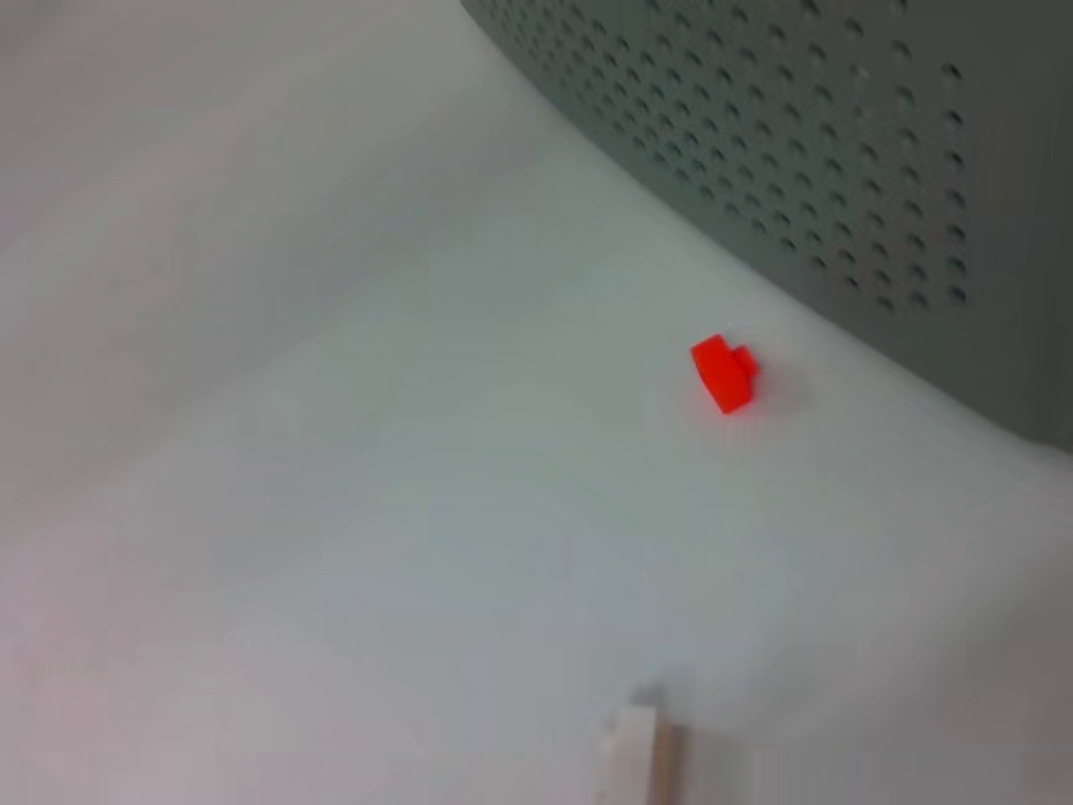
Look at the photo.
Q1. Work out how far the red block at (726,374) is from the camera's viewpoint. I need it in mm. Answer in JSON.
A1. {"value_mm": 280}

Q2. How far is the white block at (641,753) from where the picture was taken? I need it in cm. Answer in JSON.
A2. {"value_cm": 24.0}

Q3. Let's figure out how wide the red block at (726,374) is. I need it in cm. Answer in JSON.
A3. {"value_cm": 1.7}

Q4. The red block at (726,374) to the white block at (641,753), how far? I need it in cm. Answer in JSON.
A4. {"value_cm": 10.3}

